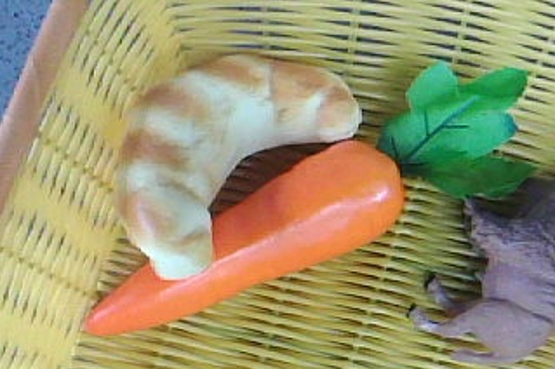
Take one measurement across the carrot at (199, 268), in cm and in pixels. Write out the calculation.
Physical span ≈ 14.1 cm
Endpoints: (86, 325), (397, 170)
Span in the image = √((397 - 86)² + (325 - 170)²) = 347 px
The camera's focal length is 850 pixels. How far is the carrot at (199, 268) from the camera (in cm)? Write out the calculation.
Depth = focal length · physical span / span in the image = 850 · 14.1 / 347 = 34.5 cm
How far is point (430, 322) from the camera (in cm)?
35.2
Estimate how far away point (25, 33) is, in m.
0.403
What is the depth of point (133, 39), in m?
0.357
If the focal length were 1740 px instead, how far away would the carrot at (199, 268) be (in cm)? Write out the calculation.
Depth = focal length · physical span / span in the image = 1740 · 14.1 / 347 = 70.7 cm
